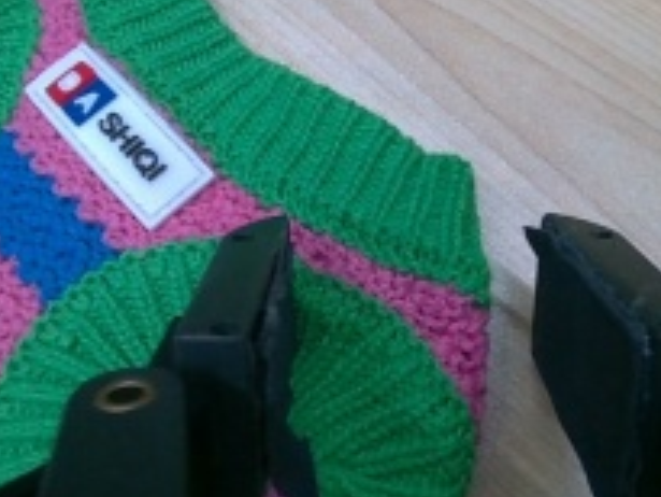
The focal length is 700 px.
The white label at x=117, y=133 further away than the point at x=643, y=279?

yes

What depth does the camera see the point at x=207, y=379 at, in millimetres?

68 millimetres, roughly.

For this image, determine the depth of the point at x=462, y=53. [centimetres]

I'd say 13.2 centimetres.

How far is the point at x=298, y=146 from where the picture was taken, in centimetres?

Roughly 11.1 centimetres from the viewpoint.

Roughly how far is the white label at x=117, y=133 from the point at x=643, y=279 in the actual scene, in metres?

roughly 0.087 metres

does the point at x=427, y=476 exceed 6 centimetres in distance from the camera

yes

